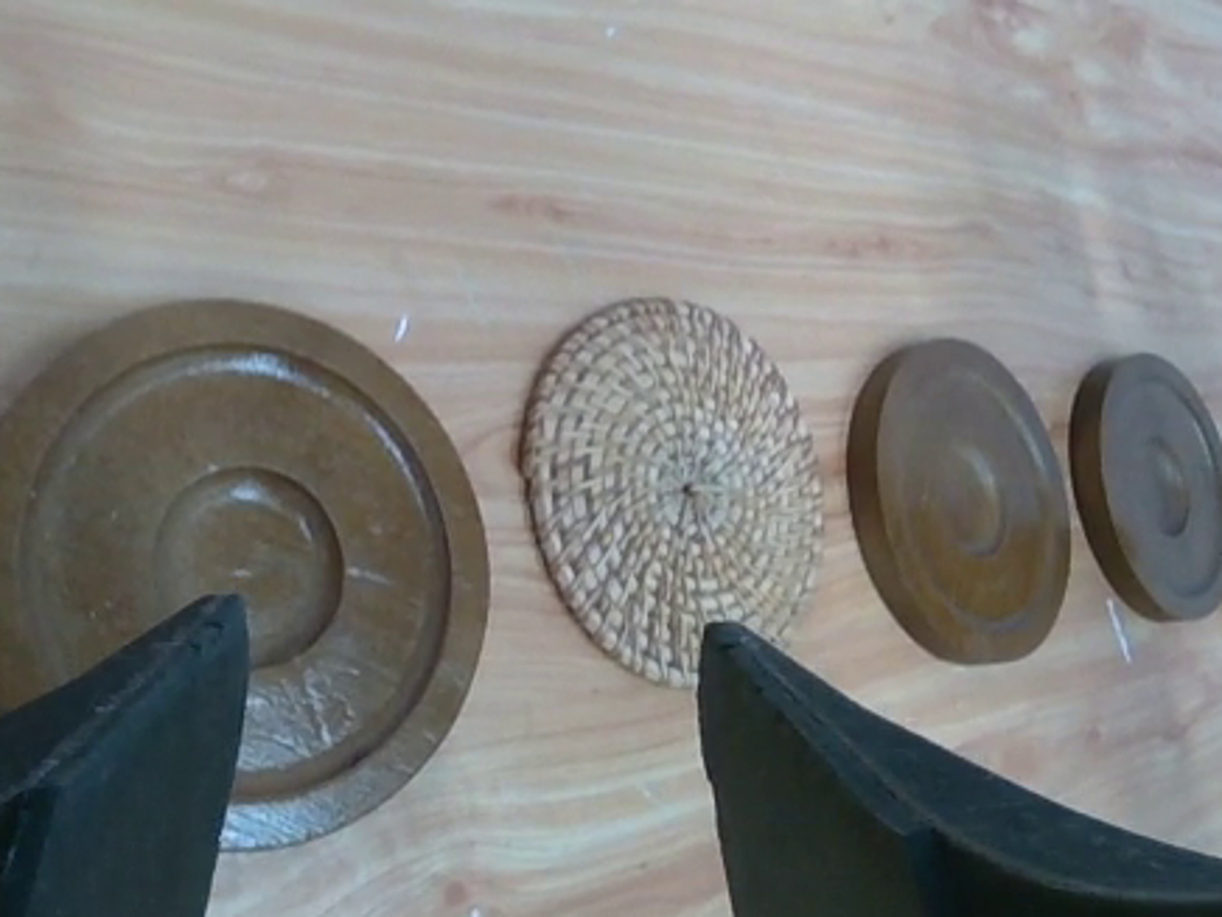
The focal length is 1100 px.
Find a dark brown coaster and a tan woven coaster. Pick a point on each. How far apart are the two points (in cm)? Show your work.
Dark brown coaster: at (206, 447), depth ≈ 21.9 cm
Tan woven coaster: at (671, 466), depth ≈ 29.2 cm
Offset across the image ≈ 10.6 cm
Depth offset = 29.2 − 21.9 = 7.3 cm
Total distance = √(offset across the image² + depth offset²) = √(10.6² + 7.3²) = 12.9 cm
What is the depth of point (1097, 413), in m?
0.415
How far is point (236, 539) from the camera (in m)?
0.221
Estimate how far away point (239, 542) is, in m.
0.221
